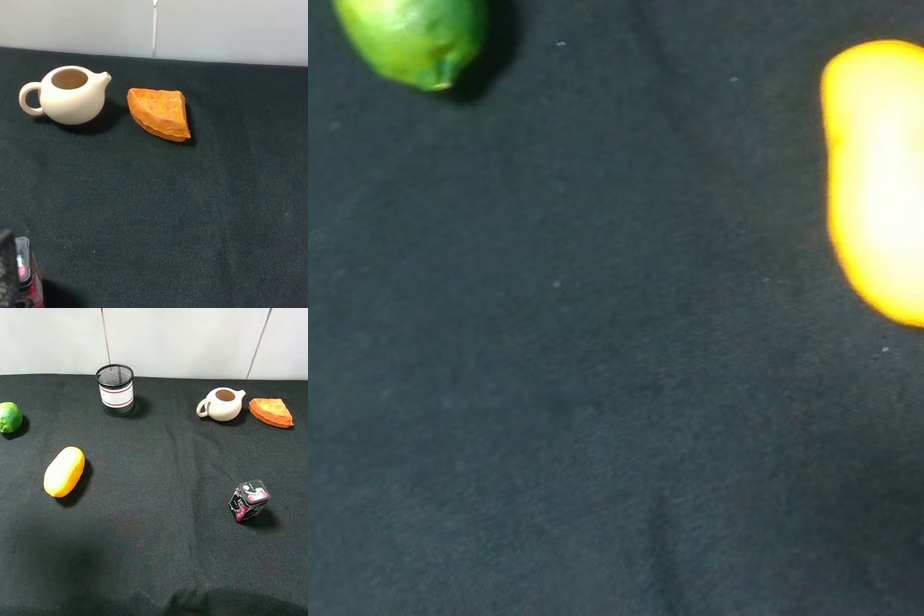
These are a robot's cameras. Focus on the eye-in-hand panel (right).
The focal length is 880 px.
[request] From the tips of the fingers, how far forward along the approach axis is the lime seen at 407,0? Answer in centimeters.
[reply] 28.0 centimeters
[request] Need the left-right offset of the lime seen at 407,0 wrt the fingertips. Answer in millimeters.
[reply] left by 65 millimeters
